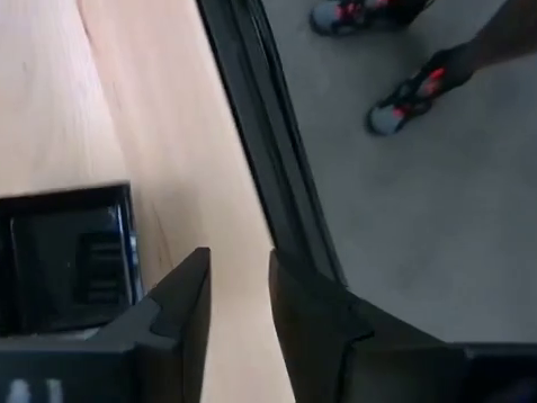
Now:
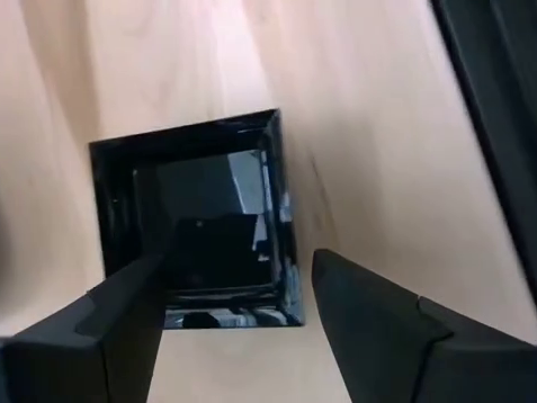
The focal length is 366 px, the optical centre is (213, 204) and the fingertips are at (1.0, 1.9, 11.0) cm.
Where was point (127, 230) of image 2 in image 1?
[4, 269]
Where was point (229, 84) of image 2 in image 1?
[91, 153]
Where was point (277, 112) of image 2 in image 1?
[128, 184]
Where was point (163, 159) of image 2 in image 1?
[37, 214]
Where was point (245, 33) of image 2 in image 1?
[105, 113]
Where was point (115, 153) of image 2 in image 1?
out of view
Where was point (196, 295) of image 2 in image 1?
[70, 321]
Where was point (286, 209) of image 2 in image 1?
[136, 254]
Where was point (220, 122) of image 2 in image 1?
[85, 186]
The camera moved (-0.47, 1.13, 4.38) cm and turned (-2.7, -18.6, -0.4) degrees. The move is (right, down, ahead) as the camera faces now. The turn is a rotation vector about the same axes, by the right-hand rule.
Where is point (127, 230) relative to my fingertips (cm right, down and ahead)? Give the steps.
Match in image 1: (4, 269)
Lens distortion: small, but the parallax is too slight for a reliable depth
Estimated depth ≈ 12.6 cm
Right of the camera = (x − centre x) × depth ÷ focal length = (127 − 213) × 12.6 ÷ 366 = -3.0 cm
Down from the camera = (y − centre y) × depth ÷ focal length = (230 − 204) × 12.6 ÷ 366 = 0.9 cm
From the fingertips = (right, down, depth) − fingertips = (-3.0, 0.9, 12.6) − (1.0, 1.9, 11.0) = (-4.0, -1.0, 1.6) cm
Between the fingers? no
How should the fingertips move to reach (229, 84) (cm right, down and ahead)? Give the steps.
Match in image 1: (91, 153)
Lens distortion: small
With the camera's turn undone = (91, 153) rotated by (2.7, 18.6, 0.4) degrees = (214, 138)
Disparity in y = 138 − 84 = 54 px
Pixels from centre = 138 − 204 = -66 px
Depth = (focal length × move down − pixels from centre × move ahead) ÷ disparity = (366 × 1.13 − (-66) × 4.38) ÷ 54 = (413.58 − (-289.08)) ÷ 54 = 702.66 ÷ 54 = 13.0 cm
Right of the camera = (x − centre x) × depth ÷ focal length = (229 − 213) × 13.0 ÷ 366 = 0.6 cm
Down from the camera = (y − centre y) × depth ÷ focal length = (84 − 204) × 13.0 ÷ 366 = -4.3 cm
From the fingertips = (right, down, depth) − fingertips = (0.6, -4.3, 13.0) − (1.0, 1.9, 11.0) = (-0.4, -6.2, 2.0) cm
Between the fingers? no
